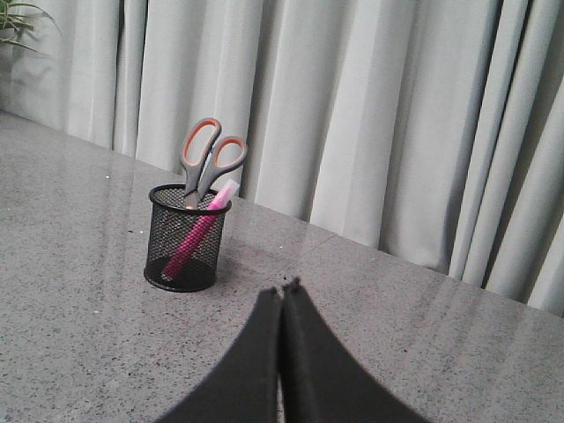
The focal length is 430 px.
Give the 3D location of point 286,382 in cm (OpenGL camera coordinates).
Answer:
(0.0, -3.7, -8.9)

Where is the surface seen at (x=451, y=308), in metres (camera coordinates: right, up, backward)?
(0.218, -0.140, -0.571)

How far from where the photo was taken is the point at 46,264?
46.5cm

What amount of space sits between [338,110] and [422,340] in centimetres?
39.9

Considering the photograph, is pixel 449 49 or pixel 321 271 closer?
pixel 321 271

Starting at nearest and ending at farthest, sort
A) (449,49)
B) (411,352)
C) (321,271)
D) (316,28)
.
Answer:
(411,352) → (321,271) → (449,49) → (316,28)

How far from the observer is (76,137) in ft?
3.311

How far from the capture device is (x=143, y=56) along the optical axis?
88.3 cm

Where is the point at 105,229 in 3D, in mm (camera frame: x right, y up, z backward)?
(-240, -36, -579)

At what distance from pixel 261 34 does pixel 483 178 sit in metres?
0.453

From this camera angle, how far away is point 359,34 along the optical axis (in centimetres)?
68.2

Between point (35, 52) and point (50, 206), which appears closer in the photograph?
point (50, 206)

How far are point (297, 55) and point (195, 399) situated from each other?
0.726 metres

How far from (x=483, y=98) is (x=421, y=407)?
472 millimetres

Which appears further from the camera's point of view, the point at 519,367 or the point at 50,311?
the point at 519,367

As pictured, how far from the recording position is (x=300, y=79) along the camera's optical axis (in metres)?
0.745

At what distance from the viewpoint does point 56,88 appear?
3.358 ft

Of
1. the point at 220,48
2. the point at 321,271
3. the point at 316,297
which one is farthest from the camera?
the point at 220,48

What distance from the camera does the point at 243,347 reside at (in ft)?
0.269

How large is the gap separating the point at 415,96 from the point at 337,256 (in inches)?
11.39

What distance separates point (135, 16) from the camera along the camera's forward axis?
2.827 ft

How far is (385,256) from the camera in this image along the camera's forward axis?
69.8 cm

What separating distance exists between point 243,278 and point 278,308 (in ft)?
1.441
